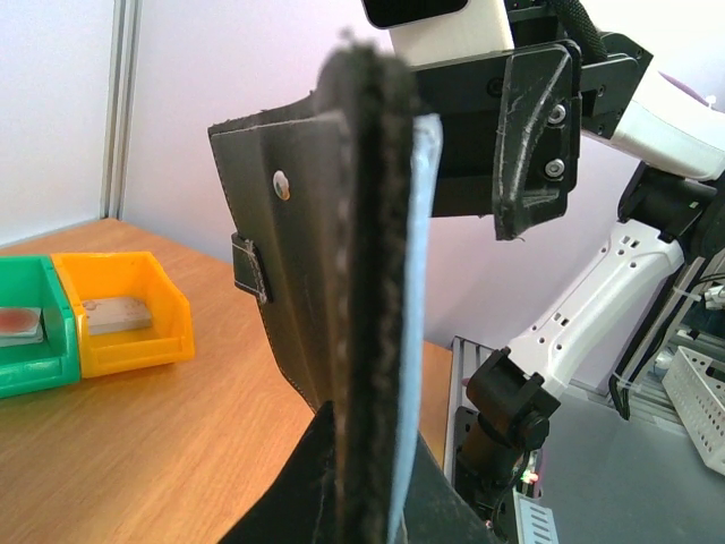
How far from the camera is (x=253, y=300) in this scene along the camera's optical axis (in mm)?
730

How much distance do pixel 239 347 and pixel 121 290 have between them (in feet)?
0.588

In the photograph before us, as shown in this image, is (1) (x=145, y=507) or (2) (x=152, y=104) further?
(2) (x=152, y=104)

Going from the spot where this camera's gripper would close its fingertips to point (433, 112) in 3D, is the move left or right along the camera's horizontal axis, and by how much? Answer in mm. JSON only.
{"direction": "right", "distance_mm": 30}

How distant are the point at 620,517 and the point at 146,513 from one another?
52.1cm

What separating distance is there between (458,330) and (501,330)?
0.249 feet

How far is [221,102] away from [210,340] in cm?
42.2

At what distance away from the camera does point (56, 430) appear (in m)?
0.419

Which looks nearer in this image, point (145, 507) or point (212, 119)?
point (145, 507)

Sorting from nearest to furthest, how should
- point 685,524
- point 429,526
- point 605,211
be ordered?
1. point 429,526
2. point 685,524
3. point 605,211

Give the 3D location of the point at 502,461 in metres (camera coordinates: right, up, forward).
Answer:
(0.157, -0.211, 0.482)

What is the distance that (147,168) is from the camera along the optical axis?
2.773ft

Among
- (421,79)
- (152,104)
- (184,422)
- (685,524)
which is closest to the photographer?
(421,79)

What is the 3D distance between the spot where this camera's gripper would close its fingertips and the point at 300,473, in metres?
0.033

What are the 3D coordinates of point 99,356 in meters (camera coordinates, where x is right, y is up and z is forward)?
(-0.275, -0.093, 0.466)

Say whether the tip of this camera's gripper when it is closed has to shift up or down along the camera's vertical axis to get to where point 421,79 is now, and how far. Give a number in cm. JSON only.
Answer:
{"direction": "up", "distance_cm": 11.0}

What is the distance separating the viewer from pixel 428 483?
6.2 centimetres

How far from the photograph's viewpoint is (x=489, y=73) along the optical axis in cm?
16.6

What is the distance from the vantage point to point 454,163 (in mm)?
198

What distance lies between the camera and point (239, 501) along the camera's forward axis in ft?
1.339

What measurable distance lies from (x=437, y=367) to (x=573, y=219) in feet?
1.046

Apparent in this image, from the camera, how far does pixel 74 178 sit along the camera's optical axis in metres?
0.787

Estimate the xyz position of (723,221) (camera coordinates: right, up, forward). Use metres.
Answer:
(0.331, 0.043, 0.399)

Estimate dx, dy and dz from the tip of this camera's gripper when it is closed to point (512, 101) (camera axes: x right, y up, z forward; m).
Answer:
(0.051, 0.090, 0.052)

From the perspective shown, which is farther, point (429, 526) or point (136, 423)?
point (136, 423)

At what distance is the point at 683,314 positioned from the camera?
2.265ft
